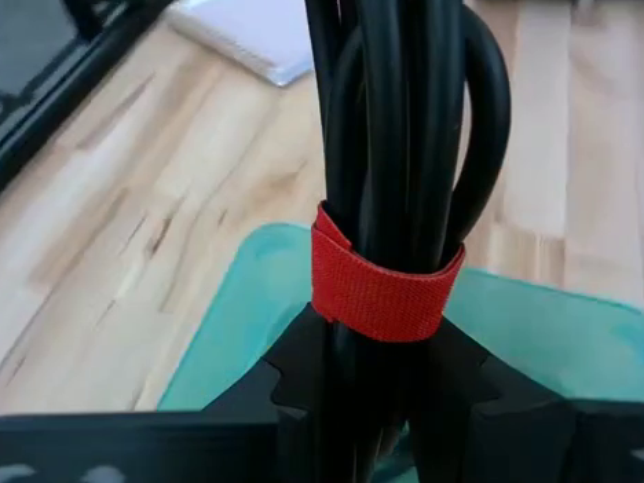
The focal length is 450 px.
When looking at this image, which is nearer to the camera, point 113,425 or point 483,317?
point 113,425

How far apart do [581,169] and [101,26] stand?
1.565ft

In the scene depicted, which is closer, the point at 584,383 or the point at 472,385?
the point at 472,385

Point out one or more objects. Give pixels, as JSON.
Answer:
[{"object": "red tie", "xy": [383, 284]}]

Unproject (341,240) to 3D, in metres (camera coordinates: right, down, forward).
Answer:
(0.003, 0.000, 0.073)

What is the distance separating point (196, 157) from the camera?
34.2cm

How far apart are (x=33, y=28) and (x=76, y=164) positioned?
2.298 meters

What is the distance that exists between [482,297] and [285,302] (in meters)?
0.115

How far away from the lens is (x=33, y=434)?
0.115ft

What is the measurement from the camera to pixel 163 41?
435mm

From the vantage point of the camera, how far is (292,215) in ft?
0.995

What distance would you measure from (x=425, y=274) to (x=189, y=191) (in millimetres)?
279

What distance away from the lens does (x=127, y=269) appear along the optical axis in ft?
0.948

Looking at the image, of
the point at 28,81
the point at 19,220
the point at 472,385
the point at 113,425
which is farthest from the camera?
the point at 28,81

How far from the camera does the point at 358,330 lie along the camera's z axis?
7.5cm

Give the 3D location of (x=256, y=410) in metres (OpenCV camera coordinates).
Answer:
(-0.008, 0.022, 0.057)

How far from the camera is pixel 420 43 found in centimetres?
6.1

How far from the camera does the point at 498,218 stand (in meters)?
0.289
